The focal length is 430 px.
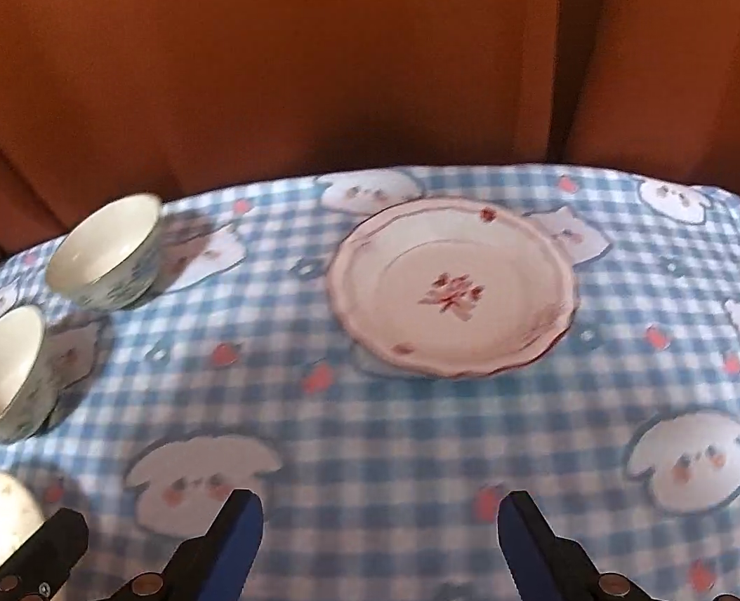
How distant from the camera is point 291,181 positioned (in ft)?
1.431

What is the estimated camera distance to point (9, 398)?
0.918ft

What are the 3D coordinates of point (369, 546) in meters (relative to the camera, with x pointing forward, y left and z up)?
(0.210, 0.001, -0.135)

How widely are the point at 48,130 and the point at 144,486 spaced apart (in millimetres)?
398

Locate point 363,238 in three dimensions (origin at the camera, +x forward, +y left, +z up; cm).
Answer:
(33.2, 0.5, 4.8)

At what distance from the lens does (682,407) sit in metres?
0.243

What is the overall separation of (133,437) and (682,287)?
470mm

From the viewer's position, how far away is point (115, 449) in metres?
0.266

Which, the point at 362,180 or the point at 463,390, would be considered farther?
the point at 362,180

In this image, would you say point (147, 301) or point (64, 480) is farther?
point (147, 301)

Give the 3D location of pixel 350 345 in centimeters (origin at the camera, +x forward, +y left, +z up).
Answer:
(30.3, 1.4, -3.2)

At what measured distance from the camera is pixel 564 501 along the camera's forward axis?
0.702 feet

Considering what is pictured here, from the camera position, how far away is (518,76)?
342mm

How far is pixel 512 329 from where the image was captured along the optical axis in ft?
0.945

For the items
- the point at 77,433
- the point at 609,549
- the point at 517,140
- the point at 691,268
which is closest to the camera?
the point at 609,549

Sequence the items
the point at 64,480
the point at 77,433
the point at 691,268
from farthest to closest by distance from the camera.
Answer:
the point at 691,268, the point at 77,433, the point at 64,480

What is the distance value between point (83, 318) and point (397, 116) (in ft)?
1.187

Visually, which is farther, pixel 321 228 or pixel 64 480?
pixel 321 228

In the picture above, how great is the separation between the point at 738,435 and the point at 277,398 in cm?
34.1

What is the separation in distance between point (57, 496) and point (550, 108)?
21.72 inches

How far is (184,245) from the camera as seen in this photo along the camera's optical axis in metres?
0.408

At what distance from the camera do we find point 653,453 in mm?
224
